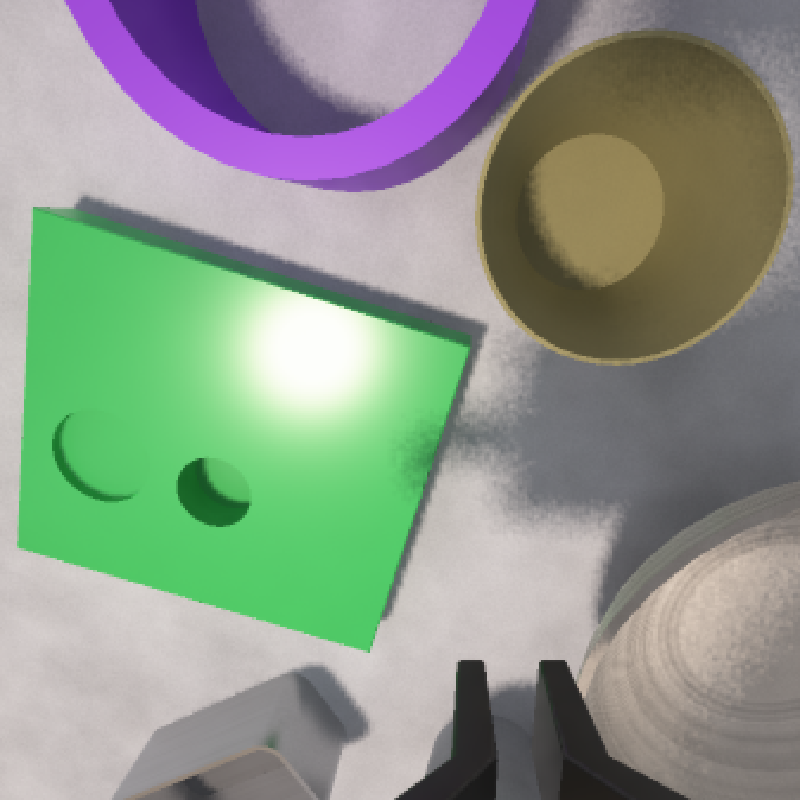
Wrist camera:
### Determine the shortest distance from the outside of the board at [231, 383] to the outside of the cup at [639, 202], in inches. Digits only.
0.8

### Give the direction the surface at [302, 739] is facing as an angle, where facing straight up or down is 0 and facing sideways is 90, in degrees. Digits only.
90

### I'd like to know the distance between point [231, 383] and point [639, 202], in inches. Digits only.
4.6

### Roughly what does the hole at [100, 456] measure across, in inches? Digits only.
1.2

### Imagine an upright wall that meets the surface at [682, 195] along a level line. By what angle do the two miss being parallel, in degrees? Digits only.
12

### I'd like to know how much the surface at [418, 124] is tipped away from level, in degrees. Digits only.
0

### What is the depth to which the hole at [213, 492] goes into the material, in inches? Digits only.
0.5

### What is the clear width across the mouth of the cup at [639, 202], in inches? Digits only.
2.2

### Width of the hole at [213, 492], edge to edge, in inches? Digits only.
0.9

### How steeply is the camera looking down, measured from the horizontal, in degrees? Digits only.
73

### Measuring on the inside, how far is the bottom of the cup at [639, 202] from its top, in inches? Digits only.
1.8

